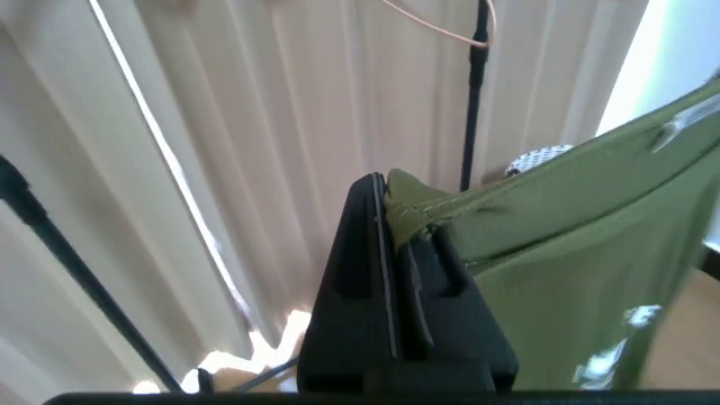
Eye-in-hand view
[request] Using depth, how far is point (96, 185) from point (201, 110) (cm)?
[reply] The 3D distance between point (96, 185) and point (201, 110) comes to 24.3 cm.
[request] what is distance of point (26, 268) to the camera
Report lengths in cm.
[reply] Along the camera's viewing axis, point (26, 268) is 70.5 cm out.
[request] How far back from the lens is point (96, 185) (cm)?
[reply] In this image, the depth of point (96, 185) is roughly 69.4 cm.
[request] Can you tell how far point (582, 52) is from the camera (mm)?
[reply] The estimated depth of point (582, 52) from the camera is 1047 mm.
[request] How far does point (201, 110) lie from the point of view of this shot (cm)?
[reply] Relative to the camera, point (201, 110) sits at a depth of 71.3 cm.
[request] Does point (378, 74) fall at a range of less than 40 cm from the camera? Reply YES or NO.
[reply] NO
